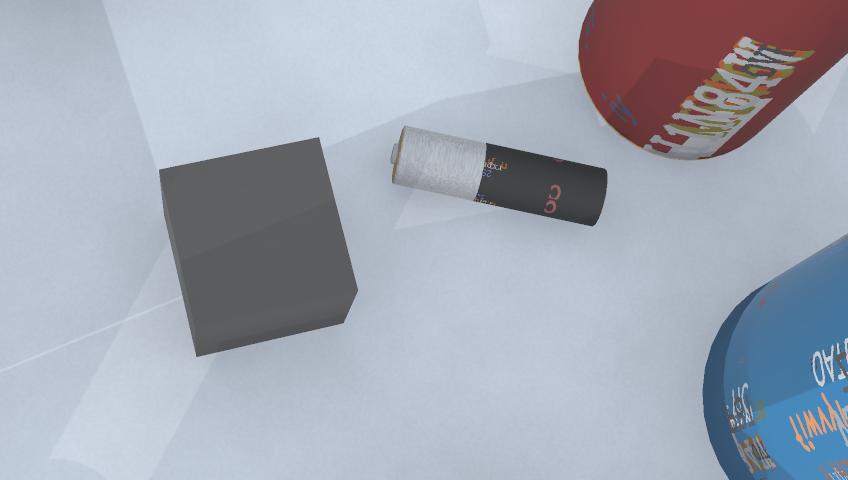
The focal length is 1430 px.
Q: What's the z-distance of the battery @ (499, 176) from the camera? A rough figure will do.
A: 0.34m.
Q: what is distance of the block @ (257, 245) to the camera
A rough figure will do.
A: Looks like 0.30m.
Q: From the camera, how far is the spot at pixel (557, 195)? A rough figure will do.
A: Close to 0.34m.
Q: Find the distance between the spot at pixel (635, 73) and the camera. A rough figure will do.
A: I'd say 0.33m.
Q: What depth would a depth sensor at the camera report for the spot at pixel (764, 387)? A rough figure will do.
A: Estimated at 0.31m.
